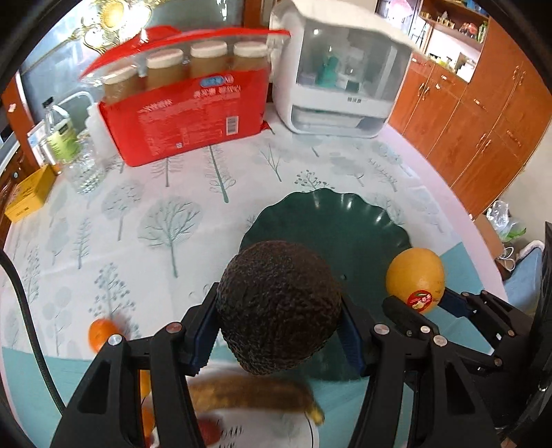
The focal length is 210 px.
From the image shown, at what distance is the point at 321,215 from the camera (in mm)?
279

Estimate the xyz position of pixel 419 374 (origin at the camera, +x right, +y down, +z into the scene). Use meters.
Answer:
(0.060, 0.059, 0.058)

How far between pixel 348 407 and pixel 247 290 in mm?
211

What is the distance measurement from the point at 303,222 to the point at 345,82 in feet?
0.961

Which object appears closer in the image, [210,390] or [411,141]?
[210,390]

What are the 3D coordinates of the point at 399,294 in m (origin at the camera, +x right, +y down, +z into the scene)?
(0.095, 0.047, 0.138)

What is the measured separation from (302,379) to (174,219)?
0.257 meters

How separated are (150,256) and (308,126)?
0.379 meters

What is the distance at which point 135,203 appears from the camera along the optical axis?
279 millimetres

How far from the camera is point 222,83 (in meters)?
0.257

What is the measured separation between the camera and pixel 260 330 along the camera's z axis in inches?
3.08

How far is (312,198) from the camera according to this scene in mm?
281

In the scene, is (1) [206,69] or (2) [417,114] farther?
(2) [417,114]

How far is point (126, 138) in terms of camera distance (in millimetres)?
256

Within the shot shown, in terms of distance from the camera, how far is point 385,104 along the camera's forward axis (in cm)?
34.1

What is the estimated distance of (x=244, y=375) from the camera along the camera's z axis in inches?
7.15

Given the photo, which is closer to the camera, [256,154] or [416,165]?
[256,154]
